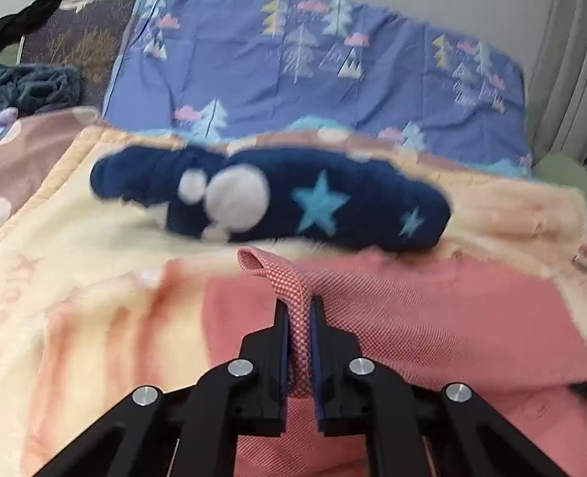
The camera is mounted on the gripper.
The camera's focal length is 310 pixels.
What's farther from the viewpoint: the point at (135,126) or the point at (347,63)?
The point at (347,63) is further away.

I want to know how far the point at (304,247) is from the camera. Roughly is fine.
I'd say 304mm.

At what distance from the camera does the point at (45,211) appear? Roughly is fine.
The point at (45,211) sits about 308mm away.

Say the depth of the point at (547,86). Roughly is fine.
Estimated at 1029mm.

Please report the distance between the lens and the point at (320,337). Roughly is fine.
It's about 94mm away.

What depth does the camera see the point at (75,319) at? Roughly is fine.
190mm.

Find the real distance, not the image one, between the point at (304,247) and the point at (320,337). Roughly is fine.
I get 211mm.

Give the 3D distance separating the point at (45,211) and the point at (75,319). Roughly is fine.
Best guess: 215mm.

